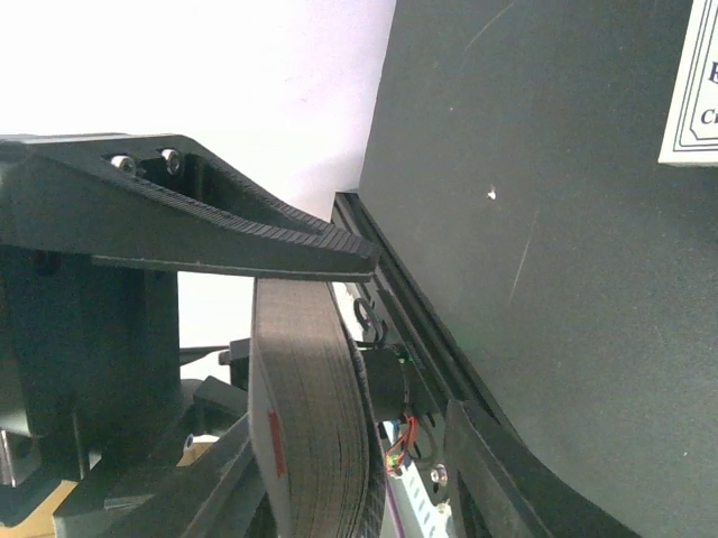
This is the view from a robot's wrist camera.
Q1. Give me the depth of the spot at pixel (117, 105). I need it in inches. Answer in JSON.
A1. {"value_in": 19.1}

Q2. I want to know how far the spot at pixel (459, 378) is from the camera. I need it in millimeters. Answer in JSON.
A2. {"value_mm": 313}

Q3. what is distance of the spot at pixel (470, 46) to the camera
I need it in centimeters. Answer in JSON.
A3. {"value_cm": 31.2}

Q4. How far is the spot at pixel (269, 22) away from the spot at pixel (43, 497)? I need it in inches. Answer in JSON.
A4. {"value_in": 19.2}

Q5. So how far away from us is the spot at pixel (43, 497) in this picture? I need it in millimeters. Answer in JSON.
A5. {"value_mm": 125}

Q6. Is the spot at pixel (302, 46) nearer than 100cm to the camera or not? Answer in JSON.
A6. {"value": true}

